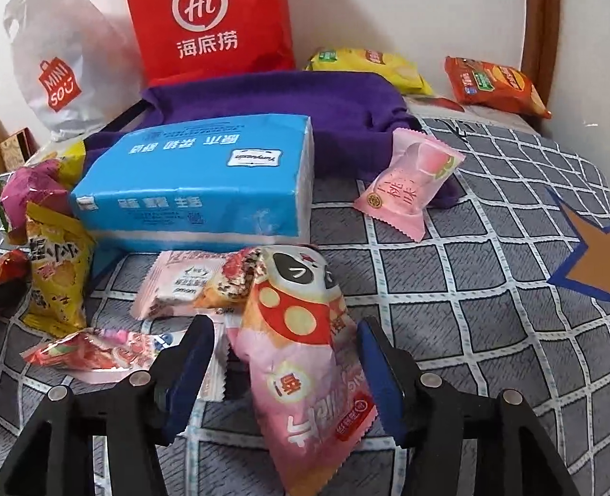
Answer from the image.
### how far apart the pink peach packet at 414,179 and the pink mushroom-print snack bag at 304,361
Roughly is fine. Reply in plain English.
Straight line: 14 centimeters.

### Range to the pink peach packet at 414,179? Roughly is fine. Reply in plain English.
Roughly 18 centimeters from the viewpoint.

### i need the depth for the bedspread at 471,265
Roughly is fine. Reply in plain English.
Depth: 16 centimeters.

